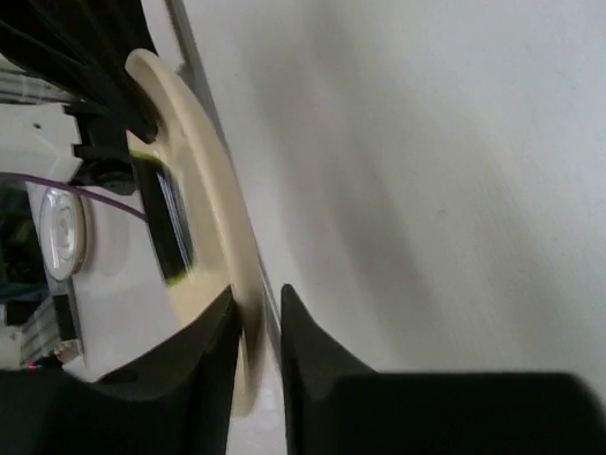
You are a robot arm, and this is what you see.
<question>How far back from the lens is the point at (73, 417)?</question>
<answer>3.4 cm.</answer>
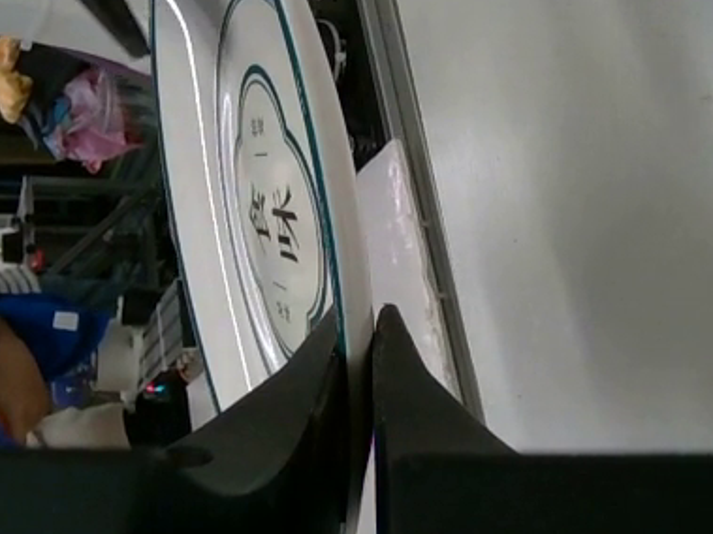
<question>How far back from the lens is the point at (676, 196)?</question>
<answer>32.1 cm.</answer>
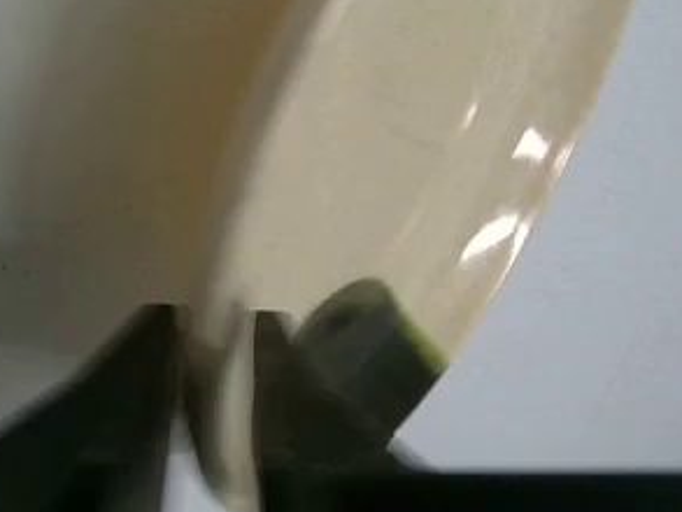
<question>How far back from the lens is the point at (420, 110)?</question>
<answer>18.4 cm.</answer>
